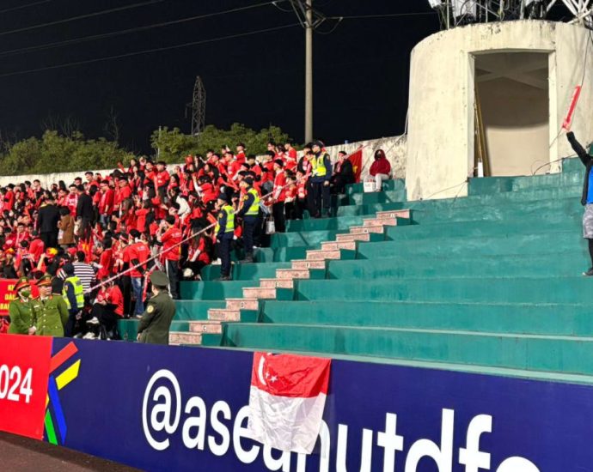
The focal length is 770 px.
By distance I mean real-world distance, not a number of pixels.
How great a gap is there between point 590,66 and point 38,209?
1489 cm

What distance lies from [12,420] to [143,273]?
18.9 feet

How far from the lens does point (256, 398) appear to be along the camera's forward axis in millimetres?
6043

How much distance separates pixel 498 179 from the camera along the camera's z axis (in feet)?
43.8

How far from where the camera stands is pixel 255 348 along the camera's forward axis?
34.8ft

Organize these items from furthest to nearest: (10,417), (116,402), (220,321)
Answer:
(220,321), (10,417), (116,402)

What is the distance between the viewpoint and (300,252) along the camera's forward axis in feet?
45.7

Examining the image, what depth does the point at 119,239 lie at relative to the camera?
1619 cm

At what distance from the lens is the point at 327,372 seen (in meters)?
5.55

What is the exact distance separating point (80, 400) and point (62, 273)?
22.5ft

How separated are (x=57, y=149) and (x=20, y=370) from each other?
130 feet

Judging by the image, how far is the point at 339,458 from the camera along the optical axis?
5375 mm

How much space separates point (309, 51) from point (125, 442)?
54.1ft

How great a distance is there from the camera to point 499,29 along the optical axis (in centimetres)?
1338

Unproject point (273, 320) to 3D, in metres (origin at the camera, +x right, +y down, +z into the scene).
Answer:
(-0.35, 1.29, 11.70)

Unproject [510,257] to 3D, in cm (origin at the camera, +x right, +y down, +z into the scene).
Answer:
(278, 28, 993)

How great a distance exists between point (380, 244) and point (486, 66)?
487 centimetres

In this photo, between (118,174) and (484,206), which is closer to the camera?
(484,206)

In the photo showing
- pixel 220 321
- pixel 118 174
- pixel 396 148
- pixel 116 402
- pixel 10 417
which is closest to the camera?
pixel 116 402

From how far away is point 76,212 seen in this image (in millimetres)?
20812

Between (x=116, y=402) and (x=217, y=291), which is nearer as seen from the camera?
(x=116, y=402)

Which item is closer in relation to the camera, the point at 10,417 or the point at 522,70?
the point at 10,417

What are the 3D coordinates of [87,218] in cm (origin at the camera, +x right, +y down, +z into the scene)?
(-558, -47, 2047)
